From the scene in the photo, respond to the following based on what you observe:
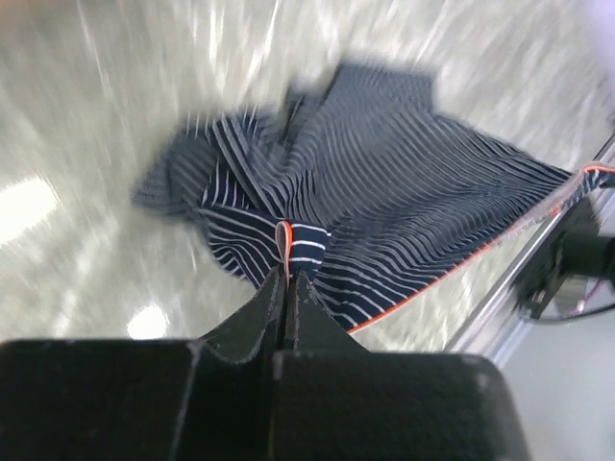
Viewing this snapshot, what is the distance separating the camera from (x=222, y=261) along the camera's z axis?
0.266 meters

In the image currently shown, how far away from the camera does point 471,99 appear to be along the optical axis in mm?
414

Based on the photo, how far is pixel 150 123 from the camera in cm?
25.6

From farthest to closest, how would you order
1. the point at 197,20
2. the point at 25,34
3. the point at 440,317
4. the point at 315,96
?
the point at 440,317 → the point at 315,96 → the point at 197,20 → the point at 25,34

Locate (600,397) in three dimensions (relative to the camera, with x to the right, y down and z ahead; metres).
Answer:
(0.489, 0.273, 0.619)

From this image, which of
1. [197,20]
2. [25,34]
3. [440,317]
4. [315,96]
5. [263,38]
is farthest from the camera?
[440,317]

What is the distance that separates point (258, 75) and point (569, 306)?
0.539 m

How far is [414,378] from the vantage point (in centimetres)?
3.3

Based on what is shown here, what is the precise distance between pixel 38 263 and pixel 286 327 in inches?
8.42

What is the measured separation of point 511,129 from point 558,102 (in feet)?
0.372

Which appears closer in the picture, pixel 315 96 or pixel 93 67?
pixel 93 67

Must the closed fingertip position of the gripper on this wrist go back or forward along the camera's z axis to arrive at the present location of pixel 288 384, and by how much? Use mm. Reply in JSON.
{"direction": "back", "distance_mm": 116}

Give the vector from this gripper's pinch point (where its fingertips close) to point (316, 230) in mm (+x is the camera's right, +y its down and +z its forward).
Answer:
(11, -19, 27)

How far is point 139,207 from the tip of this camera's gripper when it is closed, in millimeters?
157

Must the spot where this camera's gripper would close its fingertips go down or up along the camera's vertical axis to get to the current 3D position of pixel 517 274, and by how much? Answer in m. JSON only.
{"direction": "down", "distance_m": 0.035}

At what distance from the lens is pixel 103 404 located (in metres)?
0.031

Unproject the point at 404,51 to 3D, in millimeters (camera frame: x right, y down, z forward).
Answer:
(95, -176, 361)

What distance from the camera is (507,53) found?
439 millimetres

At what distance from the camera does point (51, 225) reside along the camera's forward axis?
0.763 feet

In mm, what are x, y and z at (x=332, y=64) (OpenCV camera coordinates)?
(22, -145, 323)

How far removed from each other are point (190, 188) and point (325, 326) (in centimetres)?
20.3

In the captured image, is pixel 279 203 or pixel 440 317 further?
pixel 440 317

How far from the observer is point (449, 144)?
341 mm

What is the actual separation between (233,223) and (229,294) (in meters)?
0.072

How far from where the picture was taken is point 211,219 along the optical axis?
0.855ft

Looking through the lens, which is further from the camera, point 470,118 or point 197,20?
point 470,118

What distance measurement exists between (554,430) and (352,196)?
0.519 m
